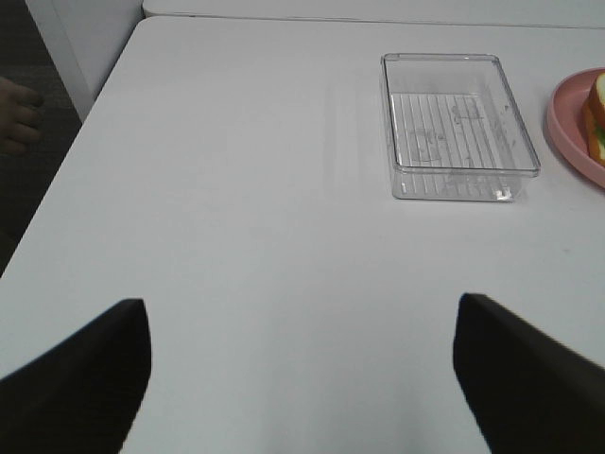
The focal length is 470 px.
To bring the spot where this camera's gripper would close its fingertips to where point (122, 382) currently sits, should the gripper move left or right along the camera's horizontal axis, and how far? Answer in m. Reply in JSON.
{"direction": "left", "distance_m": 0.039}

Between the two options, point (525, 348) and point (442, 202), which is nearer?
point (525, 348)

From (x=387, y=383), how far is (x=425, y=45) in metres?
0.470

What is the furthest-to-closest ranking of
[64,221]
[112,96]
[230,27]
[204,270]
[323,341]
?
[230,27]
[112,96]
[64,221]
[204,270]
[323,341]

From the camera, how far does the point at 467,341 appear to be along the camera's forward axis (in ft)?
0.369

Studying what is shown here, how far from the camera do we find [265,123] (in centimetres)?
53.8

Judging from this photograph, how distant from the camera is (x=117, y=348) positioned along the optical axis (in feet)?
0.329

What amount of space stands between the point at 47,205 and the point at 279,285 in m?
0.243

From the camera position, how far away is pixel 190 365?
1.166ft

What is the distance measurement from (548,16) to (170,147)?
57.7 cm

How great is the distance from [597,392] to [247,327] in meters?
0.320

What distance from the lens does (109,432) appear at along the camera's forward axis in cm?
9.8

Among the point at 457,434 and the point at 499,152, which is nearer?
the point at 457,434

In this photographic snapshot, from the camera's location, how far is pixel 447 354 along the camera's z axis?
0.363 m

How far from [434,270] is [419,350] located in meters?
0.077

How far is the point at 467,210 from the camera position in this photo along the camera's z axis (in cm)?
45.7

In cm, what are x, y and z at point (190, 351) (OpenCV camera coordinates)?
(-8.5, 11.2, 36.3)

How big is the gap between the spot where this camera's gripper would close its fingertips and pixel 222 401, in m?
0.250

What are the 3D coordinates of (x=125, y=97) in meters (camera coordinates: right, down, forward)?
(-0.211, -0.130, 0.564)

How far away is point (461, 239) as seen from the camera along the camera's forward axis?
0.434 metres

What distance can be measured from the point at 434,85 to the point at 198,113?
286mm

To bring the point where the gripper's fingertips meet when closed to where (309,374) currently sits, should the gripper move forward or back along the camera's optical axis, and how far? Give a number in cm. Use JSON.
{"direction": "forward", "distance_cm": 23.1}

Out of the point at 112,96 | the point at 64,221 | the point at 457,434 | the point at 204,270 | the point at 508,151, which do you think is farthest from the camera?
the point at 112,96

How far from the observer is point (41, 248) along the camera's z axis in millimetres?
424

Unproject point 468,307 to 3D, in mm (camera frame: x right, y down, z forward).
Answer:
(40, 24, 112)

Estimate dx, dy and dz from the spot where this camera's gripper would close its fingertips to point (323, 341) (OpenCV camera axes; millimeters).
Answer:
(18, 75, 247)

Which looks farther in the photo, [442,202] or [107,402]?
[442,202]
